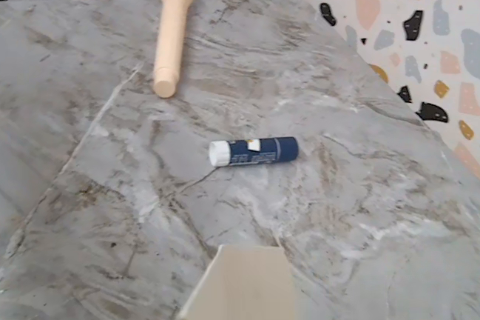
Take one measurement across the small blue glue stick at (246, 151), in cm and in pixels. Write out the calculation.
Real span: about 10.1 cm
Edges: (208, 154), (298, 149)
Span in pixels = sqrt((298 - 208)^2 + (154 - 149)^2) = 90 px
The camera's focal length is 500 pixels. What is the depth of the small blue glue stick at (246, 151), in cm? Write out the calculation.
Depth = focal length * real span / span in pixels = 500 * 10.1 / 90 = 56.1 cm
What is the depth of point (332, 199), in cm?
53.6
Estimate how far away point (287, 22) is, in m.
0.785
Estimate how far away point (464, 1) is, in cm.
63.2
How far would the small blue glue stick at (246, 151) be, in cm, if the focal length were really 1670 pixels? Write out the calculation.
Depth = focal length * real span / span in pixels = 1670 * 10.1 / 90 = 187.4 cm
